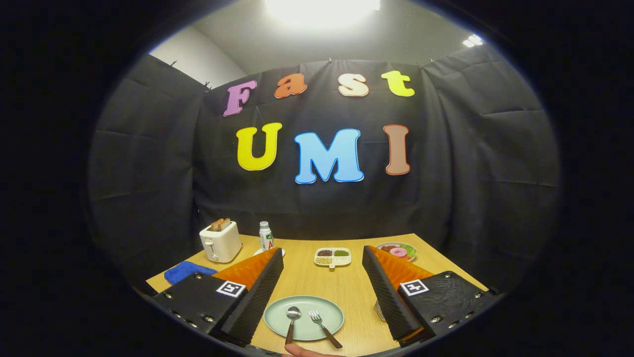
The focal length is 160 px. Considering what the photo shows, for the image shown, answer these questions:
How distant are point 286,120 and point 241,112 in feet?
1.14

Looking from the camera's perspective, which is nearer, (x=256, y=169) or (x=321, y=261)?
(x=321, y=261)

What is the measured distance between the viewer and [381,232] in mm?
815

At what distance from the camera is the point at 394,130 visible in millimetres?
761

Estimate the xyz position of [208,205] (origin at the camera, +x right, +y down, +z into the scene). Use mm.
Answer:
(-789, 166, 935)

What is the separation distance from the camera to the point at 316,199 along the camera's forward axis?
832 mm

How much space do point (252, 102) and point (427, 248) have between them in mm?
1374

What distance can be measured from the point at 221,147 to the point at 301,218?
0.74m

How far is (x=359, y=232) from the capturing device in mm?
824

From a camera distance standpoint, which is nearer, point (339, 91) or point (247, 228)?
point (339, 91)

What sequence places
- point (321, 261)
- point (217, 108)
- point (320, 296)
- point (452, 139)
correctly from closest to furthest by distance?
point (320, 296)
point (321, 261)
point (452, 139)
point (217, 108)

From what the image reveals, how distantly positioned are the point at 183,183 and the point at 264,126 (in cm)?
78.6

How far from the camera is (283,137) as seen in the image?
0.83 m

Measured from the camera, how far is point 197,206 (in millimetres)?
951

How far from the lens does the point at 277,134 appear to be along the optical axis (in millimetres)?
837

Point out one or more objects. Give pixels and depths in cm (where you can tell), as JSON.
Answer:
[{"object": "white toaster", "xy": [220, 241], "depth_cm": 53.4}, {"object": "divided dish", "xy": [333, 257], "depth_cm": 63.9}, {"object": "pale green plate", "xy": [278, 318]}, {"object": "fork", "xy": [318, 320]}, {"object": "small bottle", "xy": [265, 235], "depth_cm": 62.6}, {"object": "wire cutlery holder", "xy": [379, 311]}]

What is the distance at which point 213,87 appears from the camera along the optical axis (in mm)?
1009

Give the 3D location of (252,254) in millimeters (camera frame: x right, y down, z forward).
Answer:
(-331, 384, 663)
